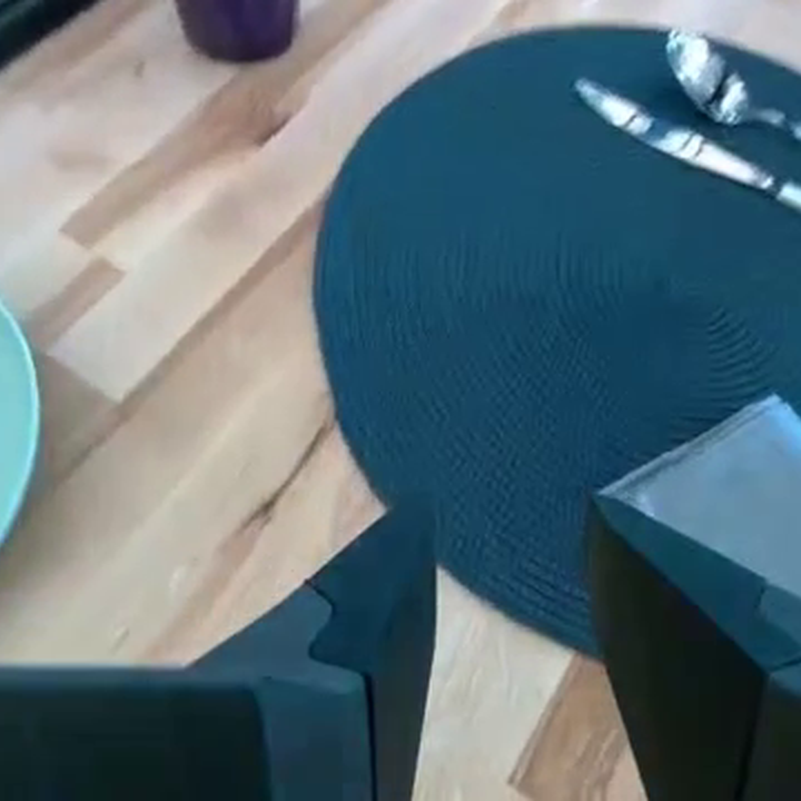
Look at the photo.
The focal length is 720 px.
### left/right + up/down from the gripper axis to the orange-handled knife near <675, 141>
Shift it 11.9cm to the right and 5.9cm up.

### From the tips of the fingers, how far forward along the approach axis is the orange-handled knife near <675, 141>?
Still 35.9cm.

